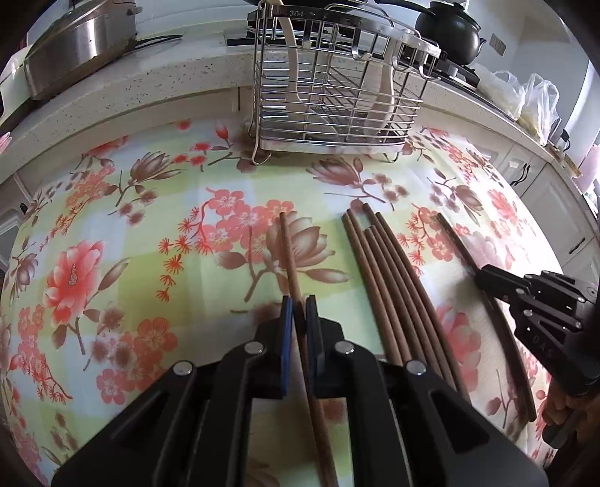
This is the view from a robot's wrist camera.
distance from the floral tablecloth seen at <149, 232> to pixel <144, 348>	9 cm
depth of the loose chopsticks seen at <390, 284>	15 cm
viewer distance to the floral tablecloth seen at <149, 232>	15 cm
